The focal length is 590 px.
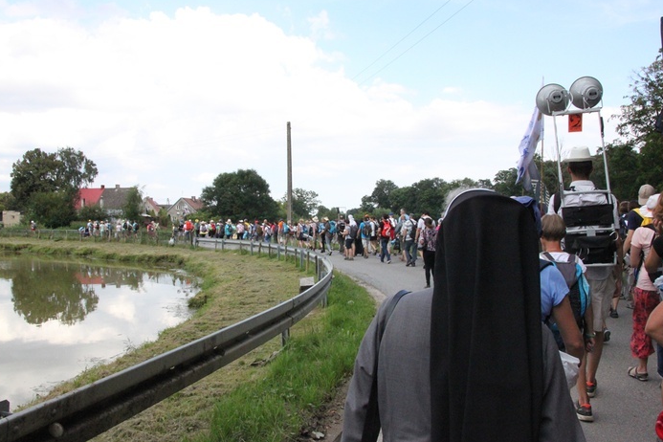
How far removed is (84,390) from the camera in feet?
10.5

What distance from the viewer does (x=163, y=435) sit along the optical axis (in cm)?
490

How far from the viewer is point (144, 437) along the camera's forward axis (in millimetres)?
4912

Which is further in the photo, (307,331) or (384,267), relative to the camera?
(384,267)

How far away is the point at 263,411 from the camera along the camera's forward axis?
4.92m

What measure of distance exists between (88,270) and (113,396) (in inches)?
1173

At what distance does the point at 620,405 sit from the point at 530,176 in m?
3.01

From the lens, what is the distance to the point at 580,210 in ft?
19.5

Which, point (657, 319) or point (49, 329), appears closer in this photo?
point (657, 319)

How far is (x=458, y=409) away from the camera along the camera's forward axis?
69.3 inches

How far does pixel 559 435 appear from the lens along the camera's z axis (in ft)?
5.86

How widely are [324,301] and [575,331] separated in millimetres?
7802

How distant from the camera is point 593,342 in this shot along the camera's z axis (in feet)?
17.0

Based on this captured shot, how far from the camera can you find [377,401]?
2.06 metres

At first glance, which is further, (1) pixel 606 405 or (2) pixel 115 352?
(2) pixel 115 352

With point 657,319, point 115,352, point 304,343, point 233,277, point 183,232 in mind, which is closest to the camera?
point 657,319

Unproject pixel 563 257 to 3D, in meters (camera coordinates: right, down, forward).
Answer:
(1.72, 0.27, 4.41)

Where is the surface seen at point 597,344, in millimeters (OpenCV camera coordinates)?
(2409, 1123, 5377)

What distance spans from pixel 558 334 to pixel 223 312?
919 centimetres

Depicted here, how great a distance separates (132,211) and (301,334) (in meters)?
63.3

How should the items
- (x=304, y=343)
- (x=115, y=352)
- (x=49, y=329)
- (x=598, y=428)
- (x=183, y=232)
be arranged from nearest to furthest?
(x=598, y=428) → (x=304, y=343) → (x=115, y=352) → (x=49, y=329) → (x=183, y=232)

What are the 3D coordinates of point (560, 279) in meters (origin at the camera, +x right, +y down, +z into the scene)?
(1.38, 0.36, 3.58)

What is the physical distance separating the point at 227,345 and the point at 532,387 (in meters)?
3.70
